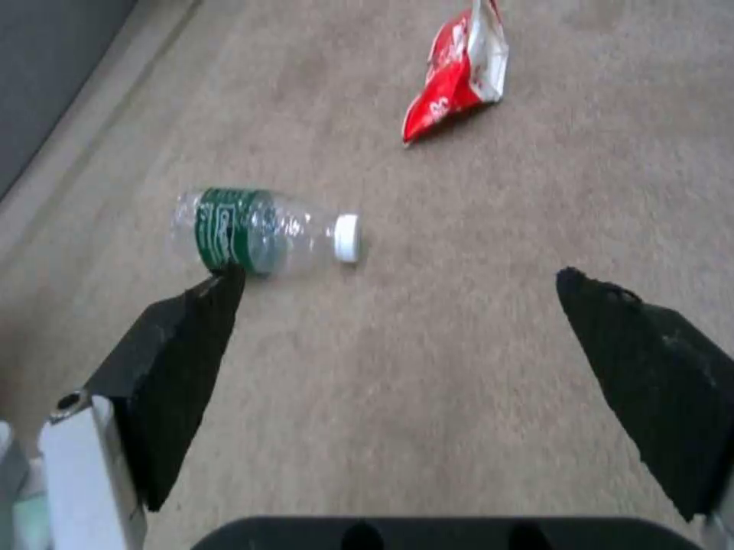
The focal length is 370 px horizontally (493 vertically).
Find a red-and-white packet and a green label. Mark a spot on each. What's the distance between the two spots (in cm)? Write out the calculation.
Red-and-white packet: pixel (467, 58), depth: about 34.6 cm
Green label: pixel (222, 212), depth: about 32.3 cm
Offset in the image plane: about 24.6 cm
Depth offset = 34.6 - 32.3 = 2.3 cm
Straight-line distance = sqrt(offset in the image plane^2 + depth offset^2) = sqrt(24.6^2 + 2.3^2) = 24.7 cm
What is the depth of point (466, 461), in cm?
23.0
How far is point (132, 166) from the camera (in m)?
0.544
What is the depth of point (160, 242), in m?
0.434
